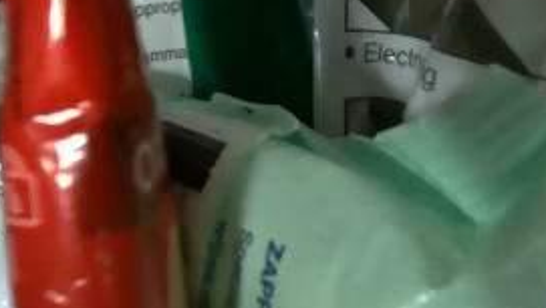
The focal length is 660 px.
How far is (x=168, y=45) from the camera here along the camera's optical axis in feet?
0.304

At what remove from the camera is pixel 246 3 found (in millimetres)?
90

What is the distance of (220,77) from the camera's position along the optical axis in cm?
9.3

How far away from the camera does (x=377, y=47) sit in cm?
8.8

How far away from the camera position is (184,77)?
0.308ft

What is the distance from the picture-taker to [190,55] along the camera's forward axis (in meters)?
0.093

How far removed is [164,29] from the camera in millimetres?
92

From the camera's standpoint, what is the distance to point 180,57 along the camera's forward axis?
9.3 cm

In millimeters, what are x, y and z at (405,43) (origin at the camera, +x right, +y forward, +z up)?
(18, 87, 15)

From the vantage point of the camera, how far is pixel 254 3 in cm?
9.0

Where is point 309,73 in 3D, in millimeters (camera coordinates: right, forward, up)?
(5, 91, 11)
